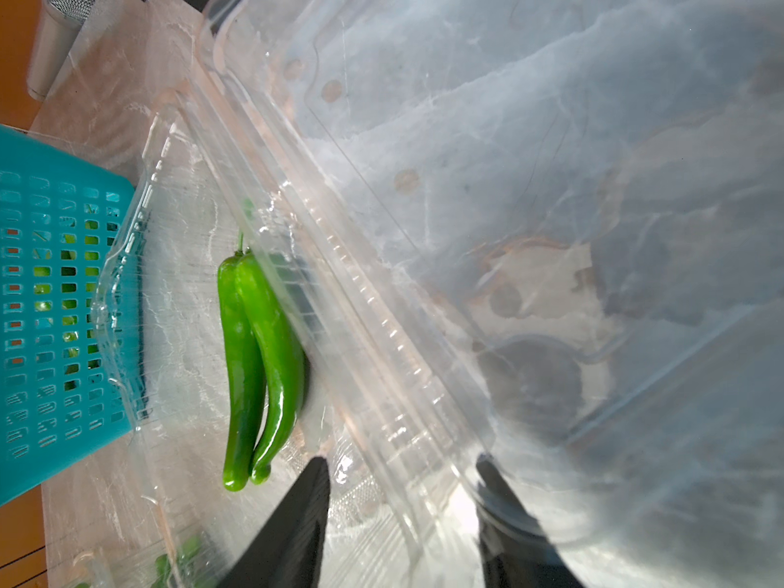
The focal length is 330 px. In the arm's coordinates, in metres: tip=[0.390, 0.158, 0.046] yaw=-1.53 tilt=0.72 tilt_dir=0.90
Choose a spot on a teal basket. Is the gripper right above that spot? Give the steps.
Teal basket: at (35, 209)
Spot straight below the gripper: (451, 432)
Offset right in the picture ≈ -0.266 m
Offset up in the picture ≈ 0.094 m
Picture right, in the arm's axes = (cos(yaw), sin(yaw)) = (cos(-1.53), sin(-1.53)) = (0.041, -0.999)
Picture up, in the arm's axes = (-sin(yaw), cos(yaw)) = (0.999, 0.041)
Move = offset right * picture right + offset up * picture up = -0.266 * (0.041, -0.999) + 0.094 * (0.999, 0.041) = (0.083, 0.270) m
Goal = tip + move = (0.390, 0.158) + (0.083, 0.270) = (0.473, 0.428) m
Length of the move = sqrt(0.083^2 + 0.270^2) = 0.282 m
Lined up (within 0.02 m)? 0.282 >= 0.02, so no
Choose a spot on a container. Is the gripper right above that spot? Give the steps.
Container: at (554, 207)
Spot straight below the gripper: (451, 432)
Offset right in the picture ≈ 0.034 m
Offset up in the picture ≈ 0.074 m
Picture right, in the arm's axes = (cos(yaw), sin(yaw)) = (cos(-1.53), sin(-1.53)) = (0.041, -0.999)
Picture up, in the arm's axes = (-sin(yaw), cos(yaw)) = (0.999, 0.041)
Move = offset right * picture right + offset up * picture up = 0.034 * (0.041, -0.999) + 0.074 * (0.999, 0.041) = (0.075, -0.031) m
Goal = tip + move = (0.390, 0.158) + (0.075, -0.031) = (0.465, 0.127) m
Length of the move = sqrt(0.075^2 + (-0.031)^2) = 0.081 m
Lined up (within 0.02 m)? 0.081 >= 0.02, so no
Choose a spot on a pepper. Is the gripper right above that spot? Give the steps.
Pepper: at (244, 360)
Spot straight below the gripper: (451, 432)
Offset right in the picture ≈ -0.100 m
Offset up in the picture ≈ 0.015 m
Picture right, in the arm's axes = (cos(yaw), sin(yaw)) = (cos(-1.53), sin(-1.53)) = (0.041, -0.999)
Picture up, in the arm's axes = (-sin(yaw), cos(yaw)) = (0.999, 0.041)
Move = offset right * picture right + offset up * picture up = -0.100 * (0.041, -0.999) + 0.015 * (0.999, 0.041) = (0.011, 0.101) m
Goal = tip + move = (0.390, 0.158) + (0.011, 0.101) = (0.401, 0.259) m
Length of the move = sqrt(0.011^2 + 0.101^2) = 0.102 m
Lined up (within 0.02 m)? 0.102 >= 0.02, so no
